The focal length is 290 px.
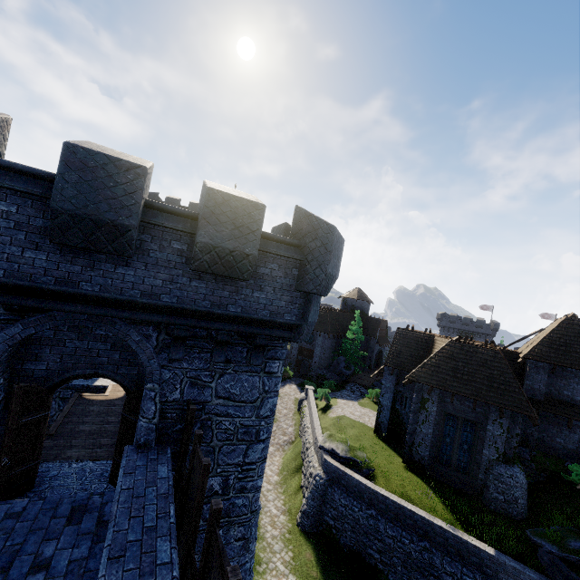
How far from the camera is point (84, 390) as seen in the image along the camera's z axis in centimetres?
1303

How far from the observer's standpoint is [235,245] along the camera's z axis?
254 inches

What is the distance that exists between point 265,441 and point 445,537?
13.6 m

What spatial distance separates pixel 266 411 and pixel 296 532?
51.8 feet

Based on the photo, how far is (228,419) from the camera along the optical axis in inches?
299

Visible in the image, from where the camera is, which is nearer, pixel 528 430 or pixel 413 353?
pixel 528 430

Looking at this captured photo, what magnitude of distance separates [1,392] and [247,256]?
6109 mm

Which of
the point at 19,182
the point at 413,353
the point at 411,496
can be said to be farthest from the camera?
the point at 413,353

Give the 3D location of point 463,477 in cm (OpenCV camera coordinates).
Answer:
(1088, 1174, 1819)

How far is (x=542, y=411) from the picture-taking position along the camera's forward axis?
1878cm

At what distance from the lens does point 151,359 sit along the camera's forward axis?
6.70 m

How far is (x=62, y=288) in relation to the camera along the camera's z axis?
18.3 feet

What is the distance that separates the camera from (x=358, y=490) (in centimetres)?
1747

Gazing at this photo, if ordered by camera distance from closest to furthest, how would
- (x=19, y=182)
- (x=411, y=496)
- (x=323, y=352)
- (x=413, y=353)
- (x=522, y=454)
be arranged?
(x=19, y=182), (x=411, y=496), (x=522, y=454), (x=413, y=353), (x=323, y=352)

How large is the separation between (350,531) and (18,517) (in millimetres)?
17118

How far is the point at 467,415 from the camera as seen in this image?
18562 millimetres

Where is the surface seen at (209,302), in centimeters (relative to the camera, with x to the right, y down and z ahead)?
(-187, 29, 678)

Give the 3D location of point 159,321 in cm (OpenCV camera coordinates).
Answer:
(-288, 69, 643)

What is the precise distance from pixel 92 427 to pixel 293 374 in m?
35.0

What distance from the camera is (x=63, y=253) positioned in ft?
18.4

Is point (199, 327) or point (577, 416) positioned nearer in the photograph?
point (199, 327)

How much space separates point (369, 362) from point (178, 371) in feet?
153
